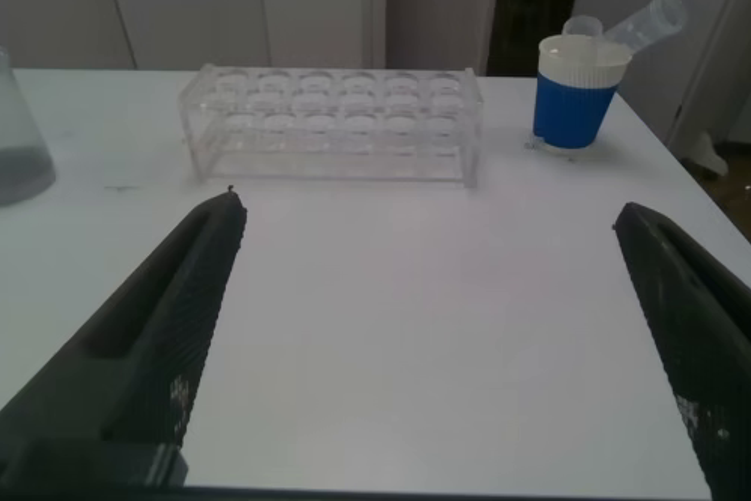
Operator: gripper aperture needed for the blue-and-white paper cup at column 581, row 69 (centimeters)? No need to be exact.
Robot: 6
